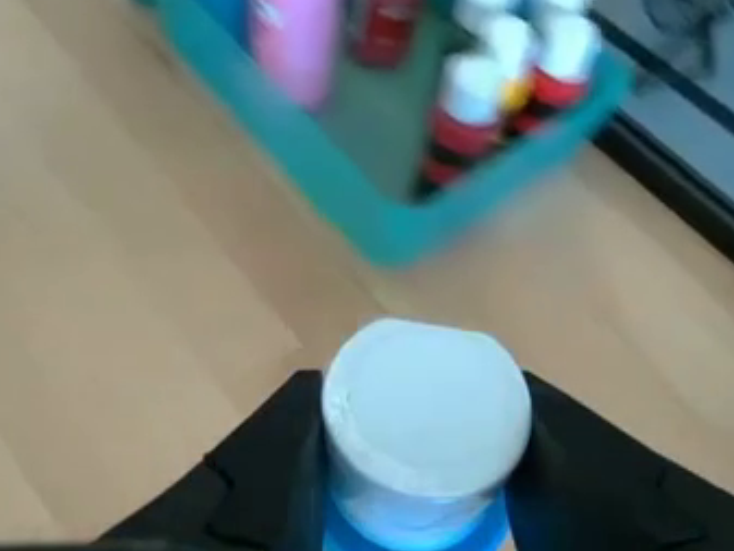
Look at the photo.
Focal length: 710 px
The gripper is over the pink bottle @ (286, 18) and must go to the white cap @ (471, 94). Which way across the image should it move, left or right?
right

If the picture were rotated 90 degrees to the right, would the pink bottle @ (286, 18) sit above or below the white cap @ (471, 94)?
above

